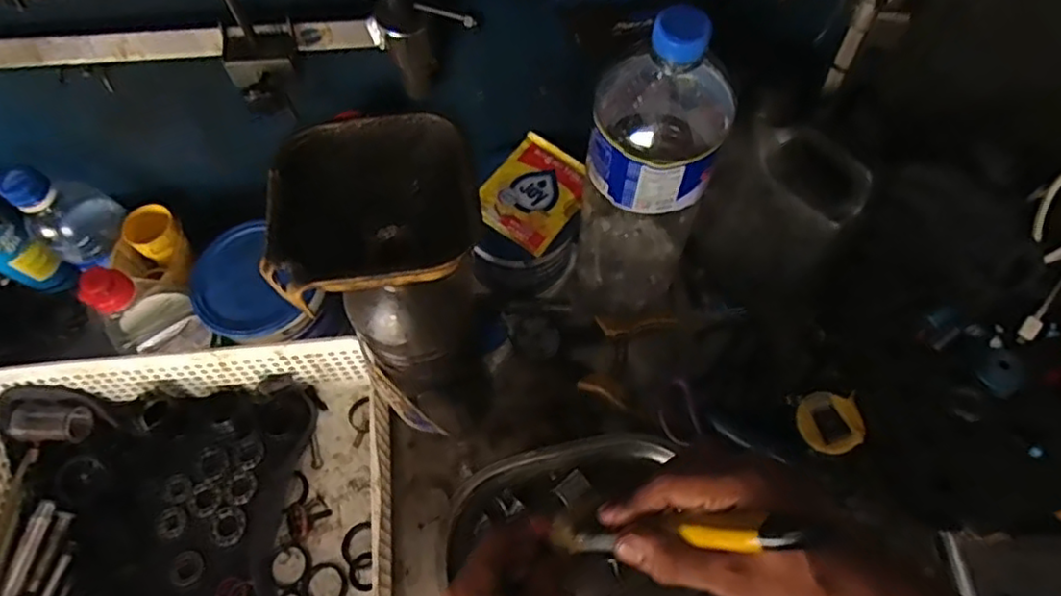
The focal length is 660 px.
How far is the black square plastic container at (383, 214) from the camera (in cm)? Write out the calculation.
Endpoints: (265, 214), (479, 214)
Real size ≈ 10.7 cm
Size in pixels = 479 − 265 = 214 px
Depth = focal length × real size / size in pixels = 660 × 10.7 / 214 = 33.0 cm
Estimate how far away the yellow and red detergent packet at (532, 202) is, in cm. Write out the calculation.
Endpoints: (566, 152), (501, 235)
Real size ≈ 8.9 cm
Size in pixels = √((566 − 501)² + (235 − 152)²) = 105 px
Depth = focal length × real size / size in pixels = 660 × 8.9 / 105 = 55.9 cm
